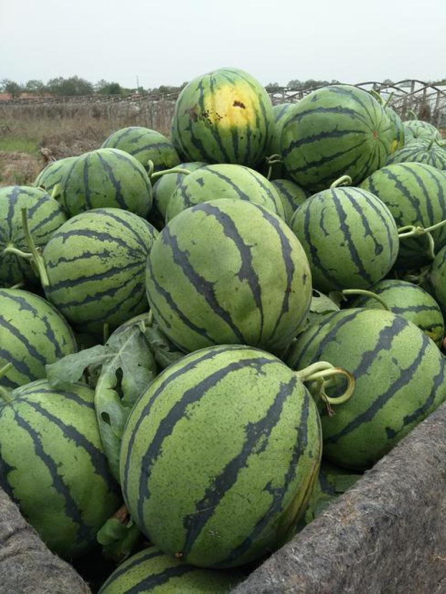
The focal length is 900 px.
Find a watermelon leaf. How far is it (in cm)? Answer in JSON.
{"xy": [122, 387], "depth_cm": 108.2}
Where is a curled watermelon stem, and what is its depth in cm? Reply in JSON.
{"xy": [34, 251], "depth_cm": 125.7}
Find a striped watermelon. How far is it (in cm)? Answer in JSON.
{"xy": [220, 456], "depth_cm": 90.1}
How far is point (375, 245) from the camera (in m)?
1.26
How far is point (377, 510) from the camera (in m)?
0.90
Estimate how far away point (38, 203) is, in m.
1.39
